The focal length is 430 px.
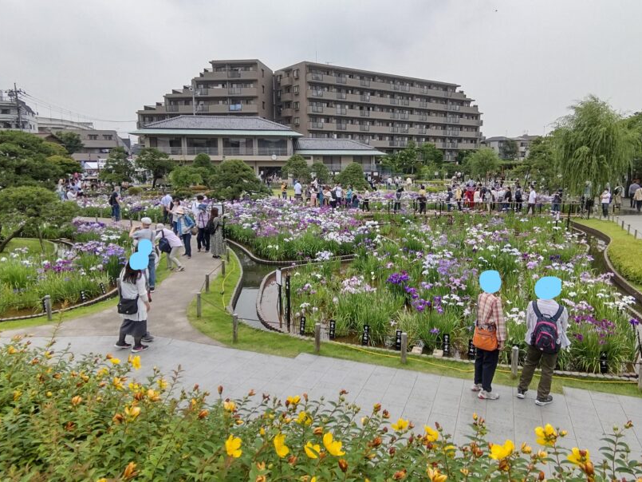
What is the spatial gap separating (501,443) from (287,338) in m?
3.85

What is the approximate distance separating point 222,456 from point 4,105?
8403cm

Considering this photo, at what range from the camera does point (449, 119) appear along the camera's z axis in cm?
7175

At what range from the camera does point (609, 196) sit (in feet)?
68.9

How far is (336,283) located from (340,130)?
52.1 meters

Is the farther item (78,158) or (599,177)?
(78,158)

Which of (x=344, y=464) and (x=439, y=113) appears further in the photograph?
(x=439, y=113)

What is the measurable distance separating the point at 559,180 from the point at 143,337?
77.4 ft

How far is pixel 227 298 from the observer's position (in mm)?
9932

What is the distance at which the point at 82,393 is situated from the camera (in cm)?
315

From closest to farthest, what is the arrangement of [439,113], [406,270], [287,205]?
[406,270], [287,205], [439,113]

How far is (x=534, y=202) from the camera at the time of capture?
2119cm

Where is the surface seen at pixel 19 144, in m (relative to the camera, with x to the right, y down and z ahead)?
(-10.27, -3.30, 14.14)

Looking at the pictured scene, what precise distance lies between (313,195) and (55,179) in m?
12.6

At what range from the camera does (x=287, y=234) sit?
14789 mm

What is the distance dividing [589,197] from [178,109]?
51.7 meters

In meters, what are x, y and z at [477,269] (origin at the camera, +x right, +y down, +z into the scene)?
(3.86, 0.70, 10.67)

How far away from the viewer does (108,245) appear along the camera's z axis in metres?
12.2

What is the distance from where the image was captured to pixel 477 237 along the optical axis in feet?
42.8

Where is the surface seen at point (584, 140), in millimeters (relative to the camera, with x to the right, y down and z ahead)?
(12964, -4982, 21431)

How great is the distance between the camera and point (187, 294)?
10.0 m

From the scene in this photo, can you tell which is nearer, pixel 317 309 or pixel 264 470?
pixel 264 470

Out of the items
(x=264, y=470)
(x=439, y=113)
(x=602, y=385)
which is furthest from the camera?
(x=439, y=113)
